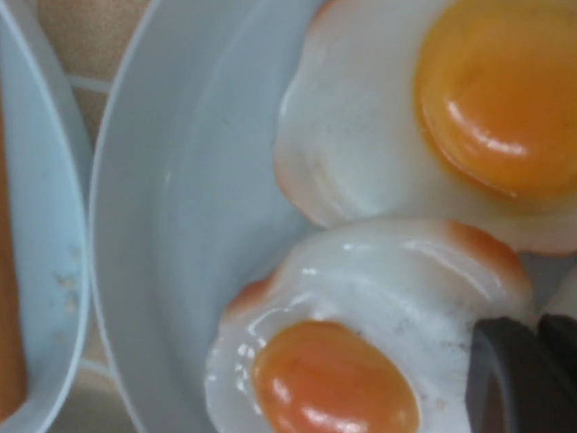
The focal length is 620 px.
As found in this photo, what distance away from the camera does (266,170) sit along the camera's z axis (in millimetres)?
138

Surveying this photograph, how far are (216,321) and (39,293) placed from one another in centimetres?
5.2

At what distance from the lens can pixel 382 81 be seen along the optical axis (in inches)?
4.69

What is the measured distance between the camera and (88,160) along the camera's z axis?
14.0 centimetres

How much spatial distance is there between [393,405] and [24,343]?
106mm

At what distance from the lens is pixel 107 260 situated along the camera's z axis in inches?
5.53

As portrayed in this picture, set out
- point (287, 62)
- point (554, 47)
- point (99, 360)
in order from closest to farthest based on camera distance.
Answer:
point (554, 47)
point (287, 62)
point (99, 360)

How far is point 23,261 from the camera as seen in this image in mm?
166

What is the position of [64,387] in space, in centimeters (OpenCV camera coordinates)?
(-5.4, 4.1, 14.9)

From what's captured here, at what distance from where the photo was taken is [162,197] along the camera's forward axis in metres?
0.142

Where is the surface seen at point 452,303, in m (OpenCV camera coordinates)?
(0.031, 0.016, 0.118)

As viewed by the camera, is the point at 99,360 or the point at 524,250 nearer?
the point at 524,250

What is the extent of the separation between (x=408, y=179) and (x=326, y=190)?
1.7 cm

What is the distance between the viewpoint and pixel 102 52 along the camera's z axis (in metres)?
0.143

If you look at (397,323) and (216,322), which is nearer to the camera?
(397,323)

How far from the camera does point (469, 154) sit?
11.6 cm

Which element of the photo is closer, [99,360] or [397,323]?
[397,323]

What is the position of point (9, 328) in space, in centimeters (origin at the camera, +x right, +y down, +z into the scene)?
(-7.6, 3.1, 16.9)

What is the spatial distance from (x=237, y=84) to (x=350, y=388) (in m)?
0.068

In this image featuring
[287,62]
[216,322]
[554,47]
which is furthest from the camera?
[216,322]

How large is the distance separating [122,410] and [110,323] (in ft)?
0.150

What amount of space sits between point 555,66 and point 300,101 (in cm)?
4.7

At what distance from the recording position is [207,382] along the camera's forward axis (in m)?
0.148
